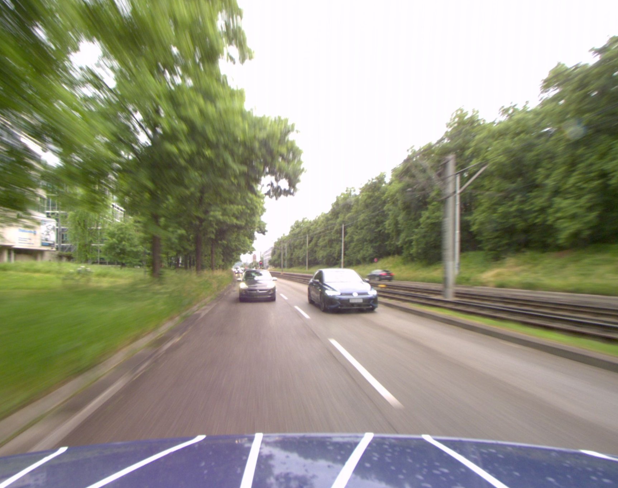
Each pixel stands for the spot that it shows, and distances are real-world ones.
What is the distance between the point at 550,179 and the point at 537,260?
693 centimetres

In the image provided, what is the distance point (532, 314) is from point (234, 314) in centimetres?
1016

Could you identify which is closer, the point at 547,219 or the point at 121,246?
the point at 547,219

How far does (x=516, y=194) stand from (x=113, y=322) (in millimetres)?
35061

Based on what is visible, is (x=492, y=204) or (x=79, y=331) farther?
(x=492, y=204)

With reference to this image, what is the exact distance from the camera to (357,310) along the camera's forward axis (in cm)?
1210

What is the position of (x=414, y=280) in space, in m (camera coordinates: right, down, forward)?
(11.81, 4.42, 40.10)

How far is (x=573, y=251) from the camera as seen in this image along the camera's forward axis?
1141 inches

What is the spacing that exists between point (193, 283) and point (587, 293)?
925 inches

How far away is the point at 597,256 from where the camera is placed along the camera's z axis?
25468mm

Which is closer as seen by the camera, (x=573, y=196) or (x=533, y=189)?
(x=573, y=196)

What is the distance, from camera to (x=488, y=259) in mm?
35179

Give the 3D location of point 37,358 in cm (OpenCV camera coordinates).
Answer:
(-305, 128, 314)

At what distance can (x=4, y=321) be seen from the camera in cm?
523

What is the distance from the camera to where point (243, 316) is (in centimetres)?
1069

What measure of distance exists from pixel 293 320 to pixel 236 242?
29437 mm

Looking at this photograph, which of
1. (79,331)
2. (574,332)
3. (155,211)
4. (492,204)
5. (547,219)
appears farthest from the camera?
(492,204)

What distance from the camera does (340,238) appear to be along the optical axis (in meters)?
74.2

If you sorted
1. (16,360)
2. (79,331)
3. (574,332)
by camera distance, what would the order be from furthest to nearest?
(574,332)
(79,331)
(16,360)

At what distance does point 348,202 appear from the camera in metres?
74.8

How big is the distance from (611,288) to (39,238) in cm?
5805

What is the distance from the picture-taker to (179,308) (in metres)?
8.98

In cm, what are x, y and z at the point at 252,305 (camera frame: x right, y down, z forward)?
(-255, 269, 1378)
